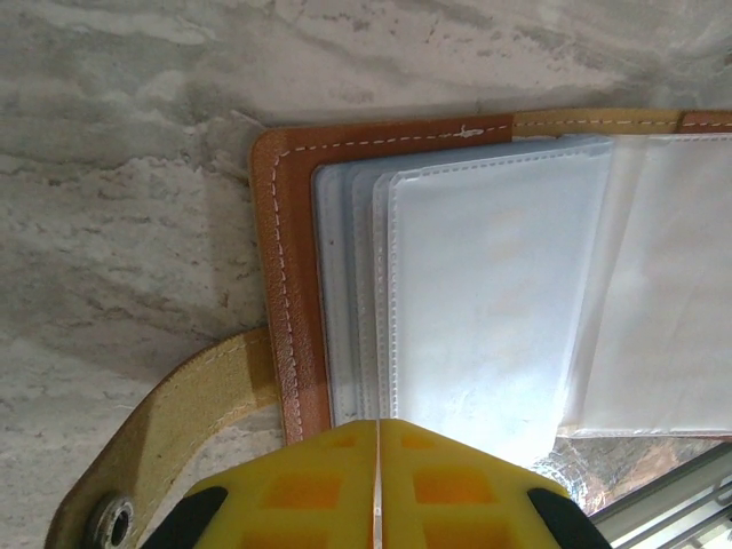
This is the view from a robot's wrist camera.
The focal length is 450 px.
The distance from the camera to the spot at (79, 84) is 7 centimeters.
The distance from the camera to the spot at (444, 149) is 9 centimeters.
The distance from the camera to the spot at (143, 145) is 8 centimeters.
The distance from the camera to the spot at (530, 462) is 14 centimeters.
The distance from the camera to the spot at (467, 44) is 9 centimeters.
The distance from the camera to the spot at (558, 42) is 10 centimeters.
